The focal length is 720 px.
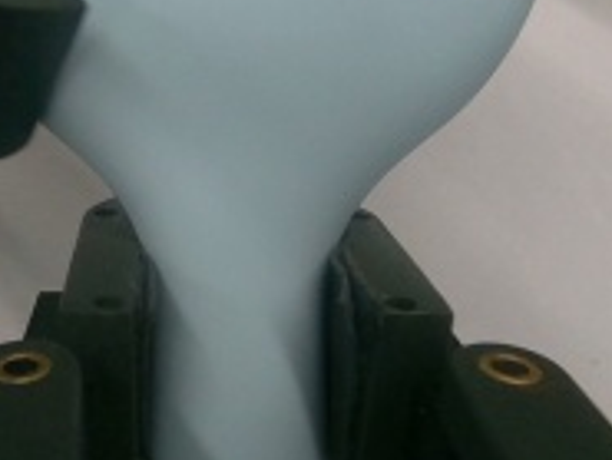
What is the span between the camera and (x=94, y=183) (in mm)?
188

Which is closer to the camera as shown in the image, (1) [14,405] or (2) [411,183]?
(1) [14,405]

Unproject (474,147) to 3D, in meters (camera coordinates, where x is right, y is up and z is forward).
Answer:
(0.044, 0.022, 0.205)

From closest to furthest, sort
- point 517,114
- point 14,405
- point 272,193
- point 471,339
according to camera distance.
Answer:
point 14,405
point 272,193
point 471,339
point 517,114

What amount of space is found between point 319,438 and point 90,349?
32mm

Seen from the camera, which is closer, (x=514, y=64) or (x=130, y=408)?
(x=130, y=408)

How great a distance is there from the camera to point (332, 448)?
8.8 centimetres

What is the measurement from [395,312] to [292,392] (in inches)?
0.73

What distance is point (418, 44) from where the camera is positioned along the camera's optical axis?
0.079 metres

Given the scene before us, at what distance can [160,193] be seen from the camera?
0.262 feet

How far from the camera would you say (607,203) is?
201 millimetres

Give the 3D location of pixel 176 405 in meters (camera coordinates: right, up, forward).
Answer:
(-0.015, -0.021, 0.084)

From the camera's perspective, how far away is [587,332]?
18.3 centimetres

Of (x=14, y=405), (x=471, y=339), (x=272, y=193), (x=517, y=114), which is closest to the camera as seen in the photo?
(x=14, y=405)

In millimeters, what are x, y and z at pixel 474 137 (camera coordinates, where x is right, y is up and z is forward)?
(44, 25, 207)

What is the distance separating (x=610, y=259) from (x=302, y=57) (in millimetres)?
141

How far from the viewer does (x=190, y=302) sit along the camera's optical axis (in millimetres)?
83

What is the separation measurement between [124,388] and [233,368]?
15 millimetres

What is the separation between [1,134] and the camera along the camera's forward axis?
2.75 inches

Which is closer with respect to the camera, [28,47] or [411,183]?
[28,47]

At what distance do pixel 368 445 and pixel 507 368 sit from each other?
0.054 ft

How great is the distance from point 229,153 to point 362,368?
0.089 ft

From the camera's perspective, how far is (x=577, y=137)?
21.0 centimetres
